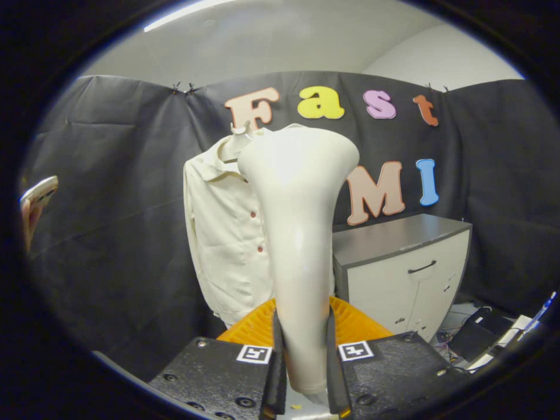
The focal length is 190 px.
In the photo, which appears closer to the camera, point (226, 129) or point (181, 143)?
point (181, 143)

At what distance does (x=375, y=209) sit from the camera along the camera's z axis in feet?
2.777

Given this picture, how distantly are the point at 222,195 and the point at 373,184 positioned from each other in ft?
2.283

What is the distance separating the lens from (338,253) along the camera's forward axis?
0.520 meters

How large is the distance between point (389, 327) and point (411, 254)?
1.134 ft

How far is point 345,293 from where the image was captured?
45.4cm

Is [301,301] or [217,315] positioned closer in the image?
[301,301]

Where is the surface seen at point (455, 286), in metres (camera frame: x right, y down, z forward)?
(0.701, 0.353, 0.459)

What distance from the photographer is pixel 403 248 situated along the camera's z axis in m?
0.433

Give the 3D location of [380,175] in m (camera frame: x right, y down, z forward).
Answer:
(0.486, -0.199, 0.829)

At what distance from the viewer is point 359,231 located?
685 millimetres

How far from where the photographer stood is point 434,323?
48.6 centimetres

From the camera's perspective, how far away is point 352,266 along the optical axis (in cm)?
43.4

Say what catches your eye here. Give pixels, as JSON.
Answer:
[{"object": "black flat case", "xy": [476, 335]}, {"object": "floor", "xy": [461, 317]}]

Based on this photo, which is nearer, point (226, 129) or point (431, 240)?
point (431, 240)

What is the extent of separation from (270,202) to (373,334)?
10.2 centimetres

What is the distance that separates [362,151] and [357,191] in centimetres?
22.9

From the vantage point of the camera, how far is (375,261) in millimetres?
430
